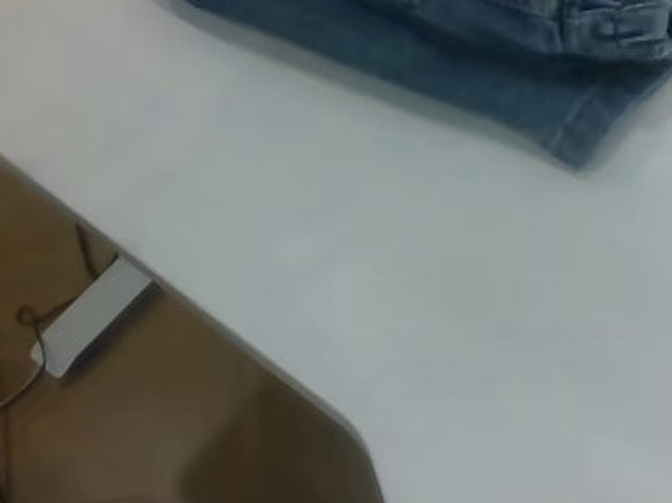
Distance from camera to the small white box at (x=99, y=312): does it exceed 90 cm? yes
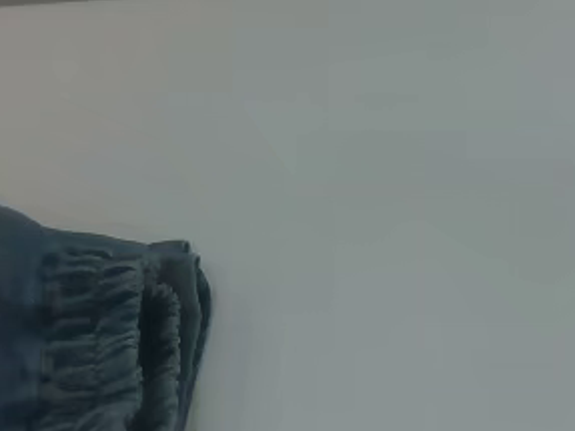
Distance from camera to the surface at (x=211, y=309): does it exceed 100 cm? no
